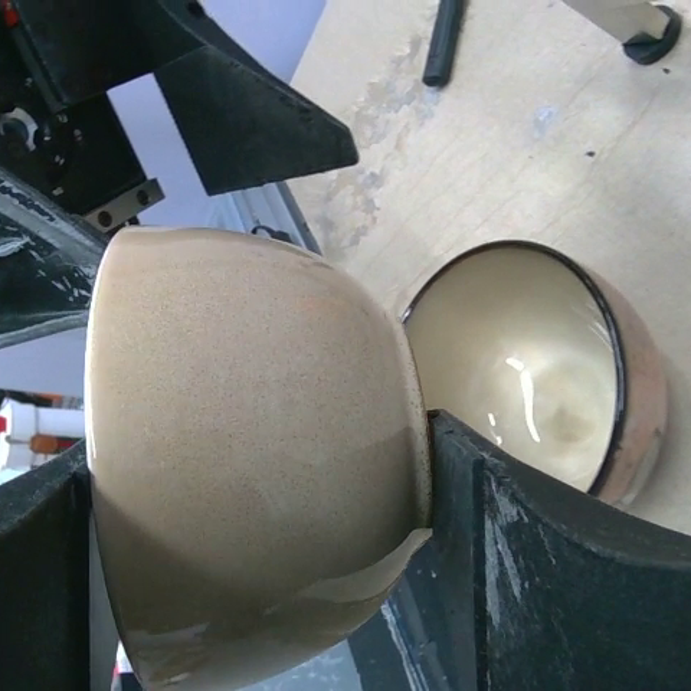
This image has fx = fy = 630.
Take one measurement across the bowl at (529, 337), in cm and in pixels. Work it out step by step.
Real span ≈ 11.7 cm
Opposite edges: (423, 288), (664, 429)
Span in the image = √((664 − 423)² + (429 − 288)²) = 279 px
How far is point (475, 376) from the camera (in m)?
0.312
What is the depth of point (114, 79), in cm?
22.3
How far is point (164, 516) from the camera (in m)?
0.104
